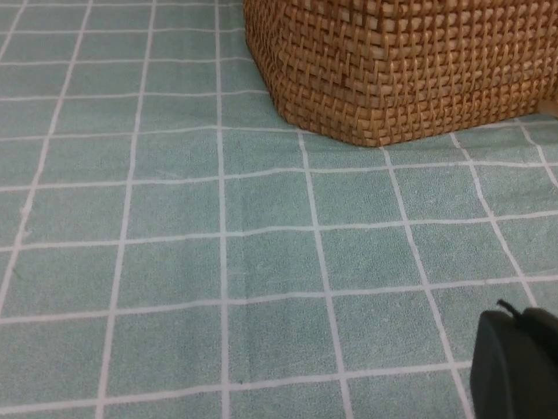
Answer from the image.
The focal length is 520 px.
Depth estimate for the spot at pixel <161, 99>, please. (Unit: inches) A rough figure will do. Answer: Estimated at 13in.
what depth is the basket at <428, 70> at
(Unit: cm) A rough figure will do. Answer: It's roughly 28cm from the lens.
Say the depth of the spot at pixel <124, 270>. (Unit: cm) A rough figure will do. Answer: Maybe 25cm.
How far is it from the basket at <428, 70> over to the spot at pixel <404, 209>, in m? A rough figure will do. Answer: 0.08m
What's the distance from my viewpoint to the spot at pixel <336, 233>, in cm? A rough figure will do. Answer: Around 26cm.
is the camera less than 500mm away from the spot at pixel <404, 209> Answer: yes
